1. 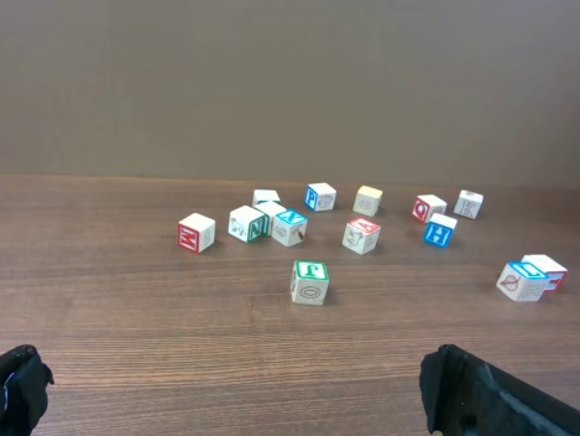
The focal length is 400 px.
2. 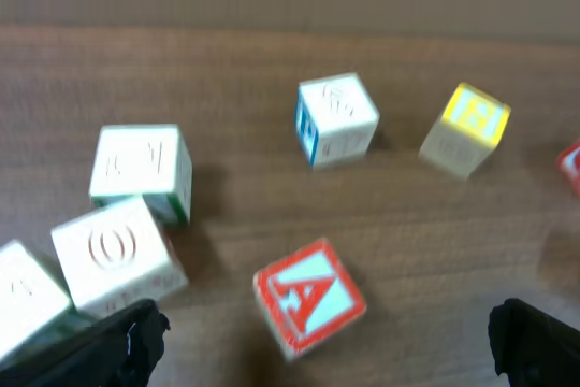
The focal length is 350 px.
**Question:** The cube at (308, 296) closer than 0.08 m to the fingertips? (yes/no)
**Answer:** yes

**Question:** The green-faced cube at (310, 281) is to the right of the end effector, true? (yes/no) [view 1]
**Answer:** yes

